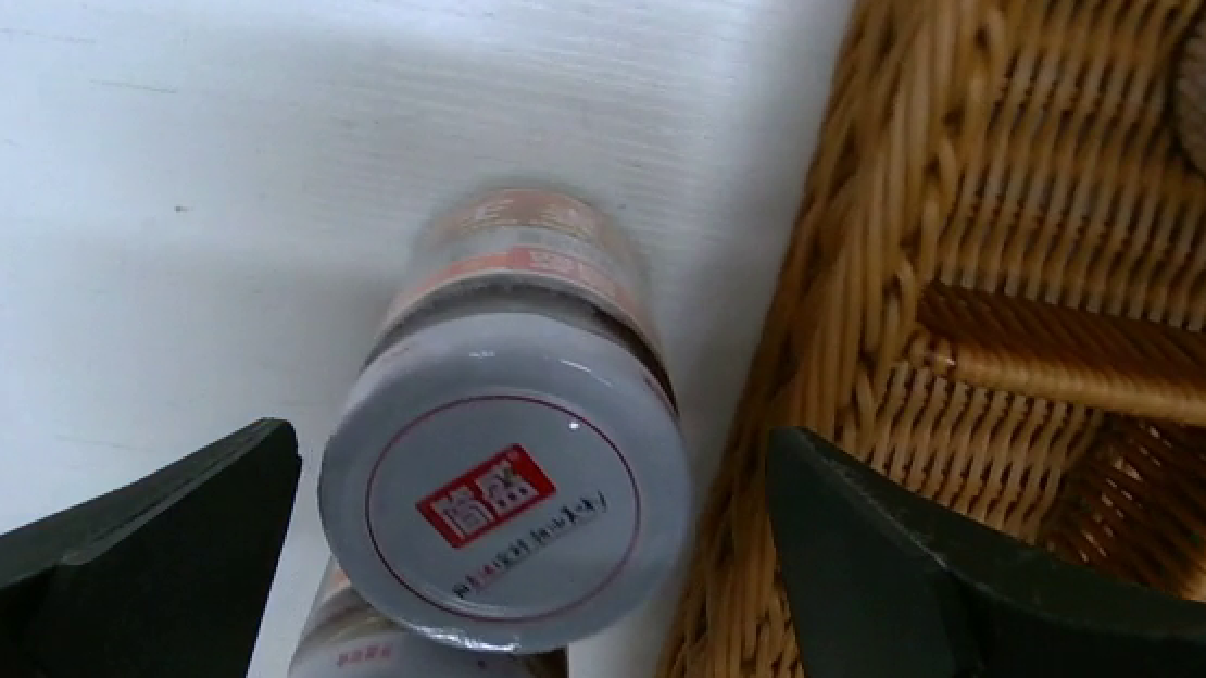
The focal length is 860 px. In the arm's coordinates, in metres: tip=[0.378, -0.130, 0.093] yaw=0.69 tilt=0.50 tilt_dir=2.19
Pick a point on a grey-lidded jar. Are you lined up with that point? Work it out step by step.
Grey-lidded jar: pixel (503, 485)
Where the gripper would land: (525, 442)
Offset right in the image ~ -0.003 m
Offset up in the image ~ 0.001 m
Image right, in the arm's axes = (cos(yaw), sin(yaw)) = (cos(0.69), sin(0.69)) = (0.771, 0.637)
Image up, in the arm's axes = (-sin(yaw), cos(yaw)) = (-0.637, 0.771)
Move = offset right * image right + offset up * image up = -0.003 * (0.771, 0.637) + 0.001 * (-0.637, 0.771) = (-0.003, -0.001) m
Goal = tip + move = (0.378, -0.130) + (-0.003, -0.001) = (0.375, -0.131) m
Distance to move = sqrt((-0.003)**2 + (-0.001)**2) = 0.003 m
Lined up (within 0.02 m)? 0.003 < 0.02, so yes
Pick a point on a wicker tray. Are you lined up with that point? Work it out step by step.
Wicker tray: pixel (1005, 207)
Where the gripper would land: (525, 442)
Offset right in the image ~ 0.117 m
Offset up in the image ~ 0.025 m
Image right, in the arm's axes = (cos(yaw), sin(yaw)) = (cos(0.69), sin(0.69)) = (0.771, 0.637)
Image up, in the arm's axes = (-sin(yaw), cos(yaw)) = (-0.637, 0.771)
Move = offset right * image right + offset up * image up = 0.117 * (0.771, 0.637) + 0.025 * (-0.637, 0.771) = (0.074, 0.094) m
Goal = tip + move = (0.378, -0.130) + (0.074, 0.094) = (0.452, -0.036) m
Distance to move = sqrt(0.074**2 + 0.094**2) = 0.120 m
Lined up (within 0.02 m)? 0.120 >= 0.02, so no
